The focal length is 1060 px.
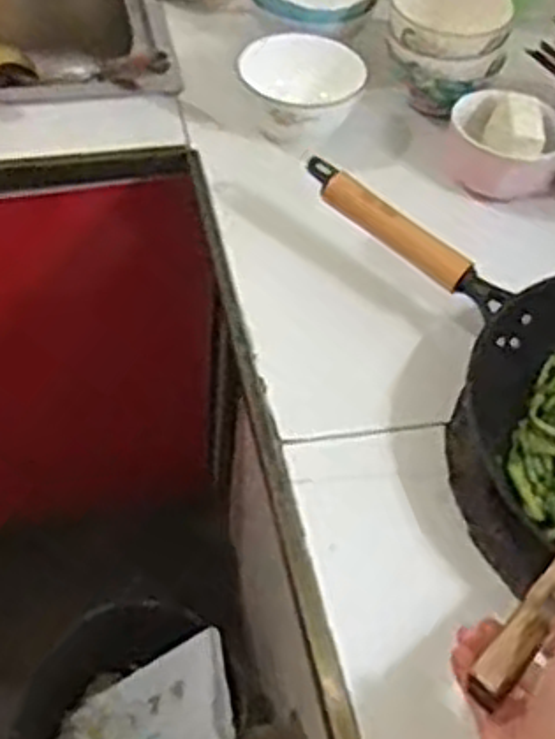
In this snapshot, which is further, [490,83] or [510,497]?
[490,83]

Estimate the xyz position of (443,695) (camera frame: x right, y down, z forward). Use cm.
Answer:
(10.6, 20.9, 71.1)

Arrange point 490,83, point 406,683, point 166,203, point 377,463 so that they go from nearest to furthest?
point 406,683 → point 377,463 → point 490,83 → point 166,203

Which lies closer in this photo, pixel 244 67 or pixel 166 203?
pixel 244 67

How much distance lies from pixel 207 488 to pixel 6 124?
62.2 centimetres

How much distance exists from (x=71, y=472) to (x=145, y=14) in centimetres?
67.0

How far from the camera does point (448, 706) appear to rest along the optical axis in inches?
27.86

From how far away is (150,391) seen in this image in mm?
1535

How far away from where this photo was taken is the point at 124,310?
1522 mm

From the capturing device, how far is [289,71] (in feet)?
3.499

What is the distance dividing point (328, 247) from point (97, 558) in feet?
2.311

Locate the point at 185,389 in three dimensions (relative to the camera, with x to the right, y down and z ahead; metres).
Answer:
(-0.132, 0.028, 1.524)

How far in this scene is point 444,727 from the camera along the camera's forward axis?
70.1 cm

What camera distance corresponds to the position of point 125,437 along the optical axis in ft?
5.052

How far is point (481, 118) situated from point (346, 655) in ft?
1.817

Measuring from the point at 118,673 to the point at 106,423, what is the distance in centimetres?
37.7

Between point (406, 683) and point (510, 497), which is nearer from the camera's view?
point (406, 683)

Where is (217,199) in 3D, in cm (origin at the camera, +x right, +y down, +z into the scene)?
(-6.0, -16.9, 103.6)

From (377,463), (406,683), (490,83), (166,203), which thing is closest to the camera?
(406,683)

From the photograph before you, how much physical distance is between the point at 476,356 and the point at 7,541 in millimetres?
918

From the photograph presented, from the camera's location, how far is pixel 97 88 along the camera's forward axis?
3.594 feet

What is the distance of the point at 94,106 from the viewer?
1.091 m

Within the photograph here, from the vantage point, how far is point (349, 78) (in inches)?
42.20
